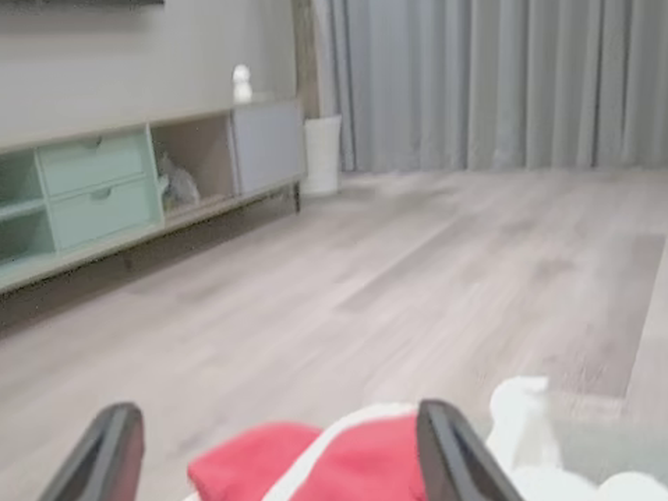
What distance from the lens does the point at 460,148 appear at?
380.5 centimetres

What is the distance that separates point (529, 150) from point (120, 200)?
7.486ft

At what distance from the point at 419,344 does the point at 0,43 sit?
1593mm

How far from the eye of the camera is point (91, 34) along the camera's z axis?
2.458 metres

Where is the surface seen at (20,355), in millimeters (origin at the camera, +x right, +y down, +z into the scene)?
(-798, 261, 1660)

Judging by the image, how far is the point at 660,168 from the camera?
11.004 feet

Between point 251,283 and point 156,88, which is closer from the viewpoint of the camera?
point 251,283

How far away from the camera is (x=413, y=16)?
148.78 inches

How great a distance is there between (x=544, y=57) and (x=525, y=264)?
6.057ft

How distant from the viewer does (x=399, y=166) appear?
3968mm

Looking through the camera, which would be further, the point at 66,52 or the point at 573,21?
the point at 573,21

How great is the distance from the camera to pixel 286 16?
11.755 ft

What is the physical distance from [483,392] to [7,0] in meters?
1.781

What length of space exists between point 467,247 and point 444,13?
1.846 m

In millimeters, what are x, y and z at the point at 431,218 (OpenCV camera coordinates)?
(374, -115, 2754)

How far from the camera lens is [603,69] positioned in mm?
3454

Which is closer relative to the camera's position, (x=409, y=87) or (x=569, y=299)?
(x=569, y=299)

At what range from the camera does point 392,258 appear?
2.229m

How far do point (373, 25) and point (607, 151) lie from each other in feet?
4.474

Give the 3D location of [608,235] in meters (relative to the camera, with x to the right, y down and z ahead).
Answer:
(0.862, -0.039, 2.265)

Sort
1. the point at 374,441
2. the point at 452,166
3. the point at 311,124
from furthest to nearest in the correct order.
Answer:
the point at 452,166 → the point at 311,124 → the point at 374,441

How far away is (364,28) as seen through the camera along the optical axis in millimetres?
3896

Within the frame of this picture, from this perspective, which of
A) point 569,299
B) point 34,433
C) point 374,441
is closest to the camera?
point 374,441
